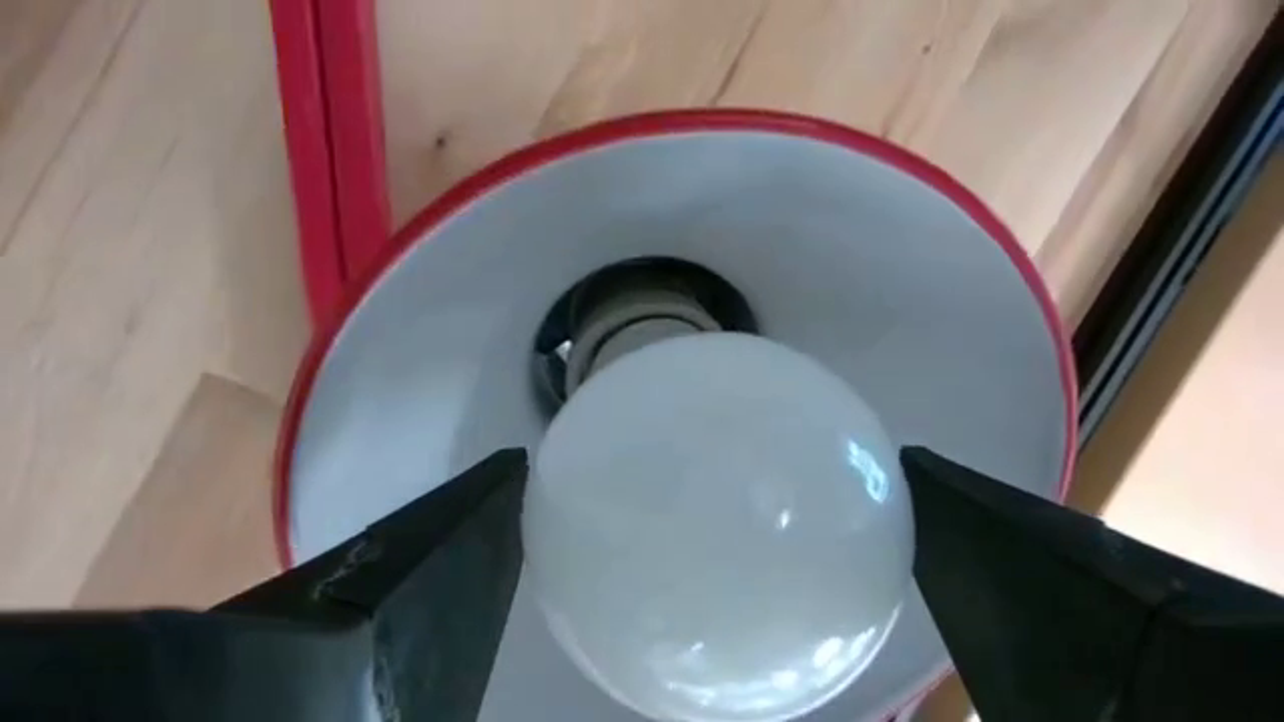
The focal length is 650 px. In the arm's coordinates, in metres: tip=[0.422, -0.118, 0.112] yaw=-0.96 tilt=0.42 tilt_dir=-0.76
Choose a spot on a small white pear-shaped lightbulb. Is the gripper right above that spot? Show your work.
Small white pear-shaped lightbulb: at (707, 510)
Going straight down, the gripper lands at: (715, 472)
Gap right in the image ≈ -0.012 m
Gap up in the image ≈ 0.004 m
Image right, in the arm's axes = (cos(yaw), sin(yaw)) = (cos(-0.96), sin(-0.96)) = (0.574, -0.819)
Image up, in the arm's axes = (-sin(yaw), cos(yaw)) = (0.819, 0.574)
Move = gap right * image right + gap up * image up = -0.012 * (0.574, -0.819) + 0.004 * (0.819, 0.574) = (-0.004, 0.012) m
Goal = tip + move = (0.422, -0.118) + (-0.004, 0.012) = (0.418, -0.106) m
Distance to move = sqrt((-0.004)^2 + 0.012^2) = 0.013 m
Lined up (within 0.02 m)? 0.013 < 0.02, so yes
